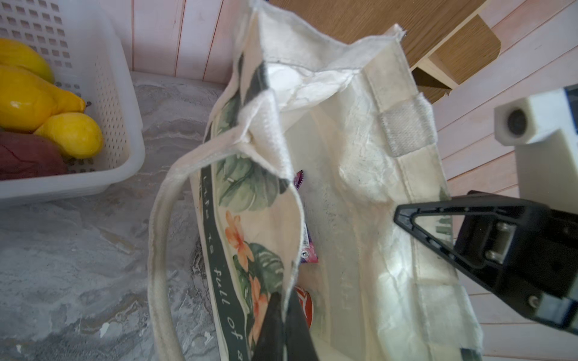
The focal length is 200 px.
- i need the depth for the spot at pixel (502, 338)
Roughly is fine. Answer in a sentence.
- The spot at pixel (502, 338) sits 51 cm from the camera.
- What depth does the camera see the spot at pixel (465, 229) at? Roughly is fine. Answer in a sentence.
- As far as I can tell, the spot at pixel (465, 229) is 17 cm from the camera.
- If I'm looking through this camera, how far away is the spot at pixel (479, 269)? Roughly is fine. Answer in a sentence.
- Looking through the camera, the spot at pixel (479, 269) is about 15 cm away.
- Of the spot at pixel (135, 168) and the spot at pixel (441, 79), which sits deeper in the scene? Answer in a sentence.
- Comparing the spot at pixel (135, 168) with the spot at pixel (441, 79), the object at greater depth is the spot at pixel (441, 79).
